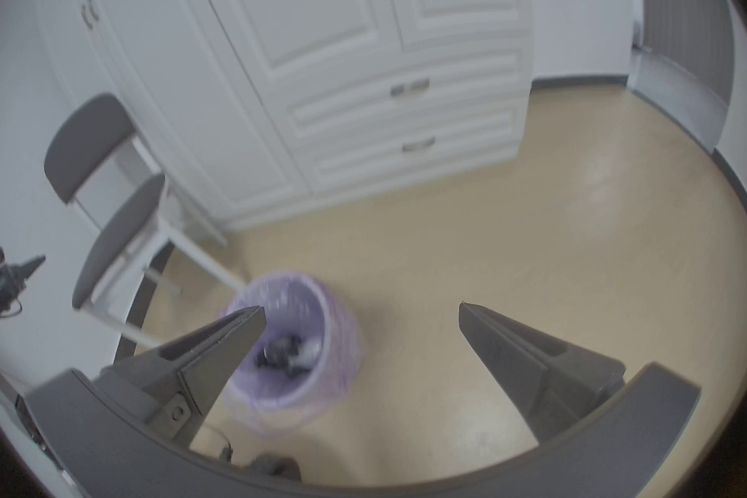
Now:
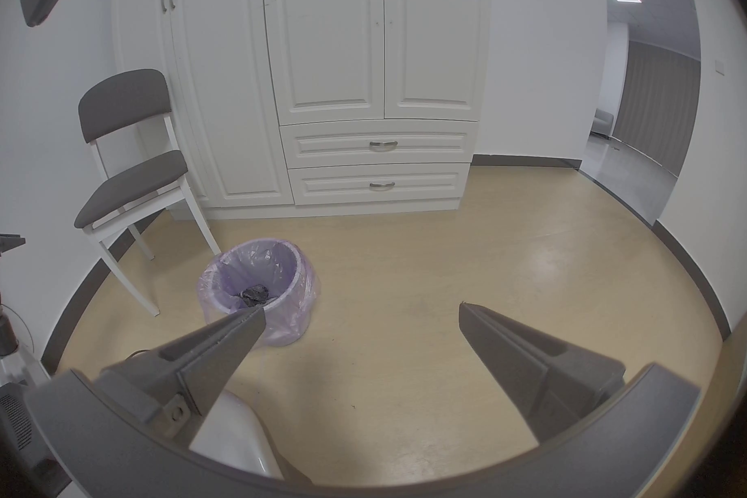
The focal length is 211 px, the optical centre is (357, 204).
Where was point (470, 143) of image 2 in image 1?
[526, 63]
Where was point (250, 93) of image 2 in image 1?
[210, 72]
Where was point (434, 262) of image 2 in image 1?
[509, 238]
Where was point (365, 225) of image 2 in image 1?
[407, 200]
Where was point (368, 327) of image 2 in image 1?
[439, 350]
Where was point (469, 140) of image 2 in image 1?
[525, 59]
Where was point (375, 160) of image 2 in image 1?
[403, 111]
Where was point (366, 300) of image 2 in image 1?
[430, 311]
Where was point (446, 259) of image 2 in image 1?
[522, 231]
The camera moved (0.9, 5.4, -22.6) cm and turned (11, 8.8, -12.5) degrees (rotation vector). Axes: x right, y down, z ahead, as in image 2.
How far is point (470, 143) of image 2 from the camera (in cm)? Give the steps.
In image 1: (526, 63)
Lens distortion: too large to triangulate
Depth ≈ 80.3 cm
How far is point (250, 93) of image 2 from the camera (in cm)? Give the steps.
In image 1: (210, 72)
Lens distortion: too large to triangulate
Depth ≈ 67.2 cm
